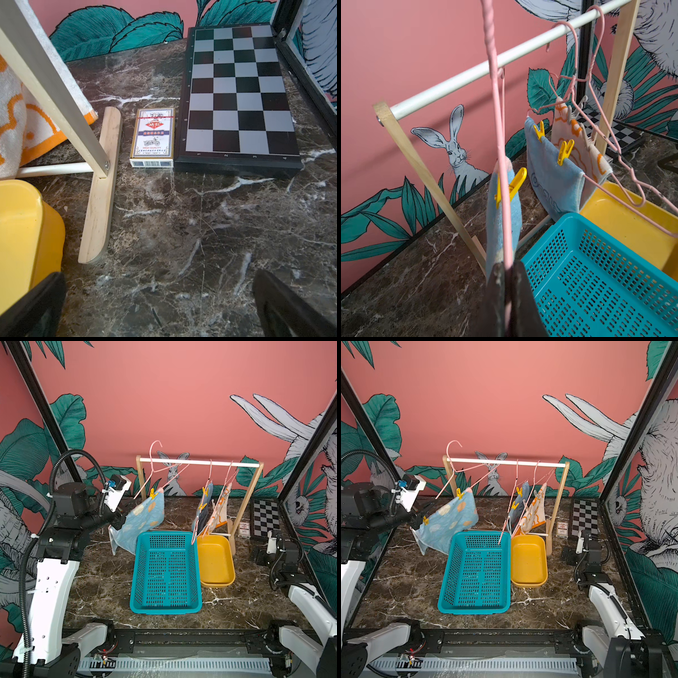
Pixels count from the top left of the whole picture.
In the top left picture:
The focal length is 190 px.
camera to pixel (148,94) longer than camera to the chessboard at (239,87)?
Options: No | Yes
Yes

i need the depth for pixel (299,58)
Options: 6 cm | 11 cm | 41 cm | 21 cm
41 cm

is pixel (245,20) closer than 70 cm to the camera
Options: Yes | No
Yes

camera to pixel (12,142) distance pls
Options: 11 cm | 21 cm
21 cm

